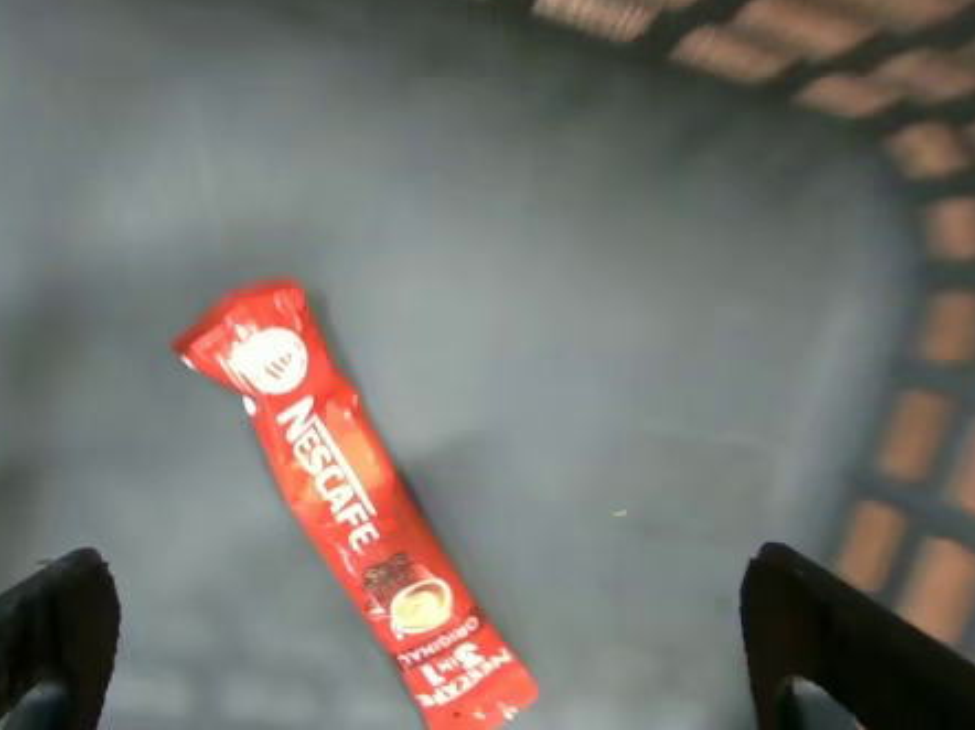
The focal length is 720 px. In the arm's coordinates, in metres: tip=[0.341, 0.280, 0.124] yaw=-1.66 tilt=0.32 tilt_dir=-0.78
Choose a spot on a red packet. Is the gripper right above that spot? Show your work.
Red packet: pixel (252, 345)
Spot straight below the gripper: (351, 380)
Error right in the image ≈ -0.025 m
Error up in the image ≈ 0.013 m
Image right, in the arm's axes = (cos(yaw), sin(yaw)) = (cos(-1.66), sin(-1.66)) = (-0.089, -0.996)
Image up, in the arm's axes = (-sin(yaw), cos(yaw)) = (0.996, -0.089)
Move = error right × image right + error up × image up = -0.025 × (-0.089, -0.996) + 0.013 × (0.996, -0.089) = (0.015, 0.024) m
Target = tip + move = (0.341, 0.280) + (0.015, 0.024) = (0.356, 0.304) m
Distance to move = √(0.015² + 0.024²) = 0.028 m
Lined up (within 0.02 m)? 0.028 ≥ 0.02, so no
